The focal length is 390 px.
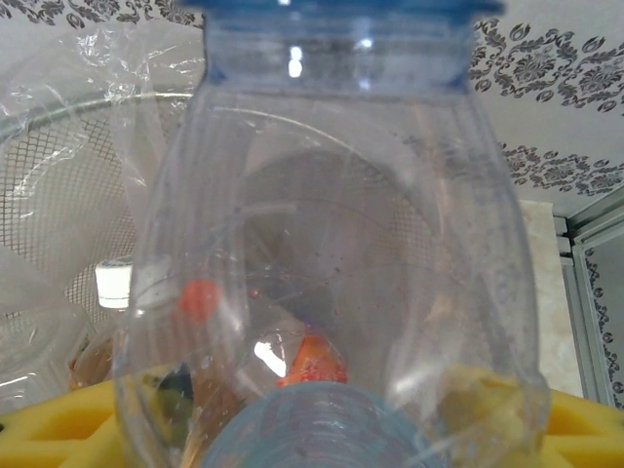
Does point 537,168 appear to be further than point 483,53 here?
Yes

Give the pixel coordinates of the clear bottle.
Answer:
(331, 245)

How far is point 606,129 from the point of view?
1.242ft

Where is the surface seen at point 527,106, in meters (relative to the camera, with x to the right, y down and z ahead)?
(0.206, -0.125, 0.362)

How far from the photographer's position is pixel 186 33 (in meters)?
0.172

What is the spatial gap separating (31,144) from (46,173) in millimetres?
16

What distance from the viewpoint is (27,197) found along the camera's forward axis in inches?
6.73

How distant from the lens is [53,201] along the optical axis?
0.596ft

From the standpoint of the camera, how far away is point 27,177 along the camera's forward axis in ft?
0.541

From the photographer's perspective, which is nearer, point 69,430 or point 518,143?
point 69,430

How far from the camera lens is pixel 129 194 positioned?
0.210 metres

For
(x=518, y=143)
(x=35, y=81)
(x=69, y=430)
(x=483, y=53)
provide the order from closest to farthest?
(x=69, y=430) < (x=35, y=81) < (x=483, y=53) < (x=518, y=143)

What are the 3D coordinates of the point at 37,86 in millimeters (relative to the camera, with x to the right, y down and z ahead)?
(-115, -64, 159)

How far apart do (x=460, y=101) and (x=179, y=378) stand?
36.7cm

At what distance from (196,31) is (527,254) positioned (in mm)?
458

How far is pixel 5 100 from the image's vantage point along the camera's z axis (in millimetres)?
155

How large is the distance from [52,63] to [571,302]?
57.6 cm

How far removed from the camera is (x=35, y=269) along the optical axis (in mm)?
198
